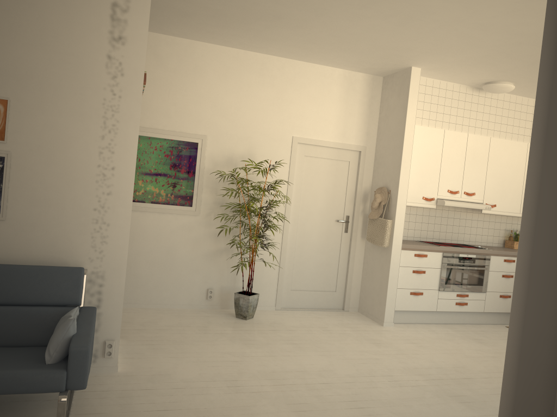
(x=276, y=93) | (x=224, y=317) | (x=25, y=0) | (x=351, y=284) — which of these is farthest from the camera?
(x=351, y=284)

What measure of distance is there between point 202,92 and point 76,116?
2.14 meters

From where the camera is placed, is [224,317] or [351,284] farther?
[351,284]

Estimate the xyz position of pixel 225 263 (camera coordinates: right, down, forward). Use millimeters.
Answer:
(-594, 658, 5405)

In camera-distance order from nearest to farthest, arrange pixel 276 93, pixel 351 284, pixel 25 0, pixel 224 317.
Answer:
1. pixel 25 0
2. pixel 224 317
3. pixel 276 93
4. pixel 351 284

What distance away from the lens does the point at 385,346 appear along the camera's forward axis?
4.66 meters

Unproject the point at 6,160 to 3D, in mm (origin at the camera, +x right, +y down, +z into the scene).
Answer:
(-1755, -284, 3110)

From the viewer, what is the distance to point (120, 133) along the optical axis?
332 cm

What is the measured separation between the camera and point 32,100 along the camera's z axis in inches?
124

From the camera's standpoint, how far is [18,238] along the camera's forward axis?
317 centimetres

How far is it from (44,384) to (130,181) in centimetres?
145

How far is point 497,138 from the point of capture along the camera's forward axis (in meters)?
6.06

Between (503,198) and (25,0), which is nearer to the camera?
(25,0)

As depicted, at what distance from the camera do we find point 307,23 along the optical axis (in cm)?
427

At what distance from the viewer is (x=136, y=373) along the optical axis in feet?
11.2

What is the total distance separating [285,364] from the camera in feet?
12.8

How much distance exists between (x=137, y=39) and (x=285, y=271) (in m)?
3.21

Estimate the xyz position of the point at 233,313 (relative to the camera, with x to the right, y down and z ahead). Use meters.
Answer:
(-0.50, 1.19, 5.29)

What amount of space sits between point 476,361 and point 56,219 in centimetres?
380

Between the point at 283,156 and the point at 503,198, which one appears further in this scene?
the point at 503,198

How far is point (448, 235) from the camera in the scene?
6315 mm

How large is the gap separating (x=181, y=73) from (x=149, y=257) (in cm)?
199

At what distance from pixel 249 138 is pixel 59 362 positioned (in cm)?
336
